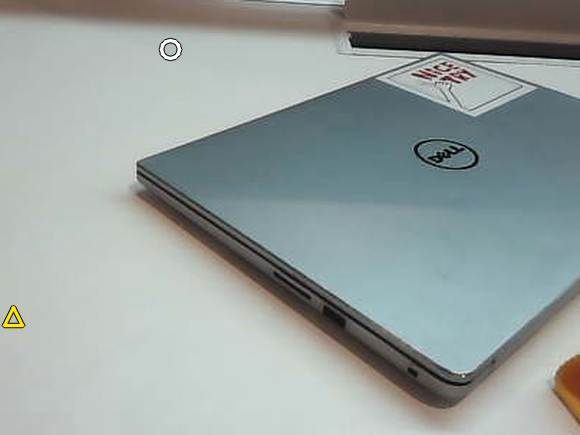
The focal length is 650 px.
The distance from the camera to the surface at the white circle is 59.8 cm.
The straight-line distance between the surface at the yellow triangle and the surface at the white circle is 36.3 cm.
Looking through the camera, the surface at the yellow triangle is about 29.6 cm away.
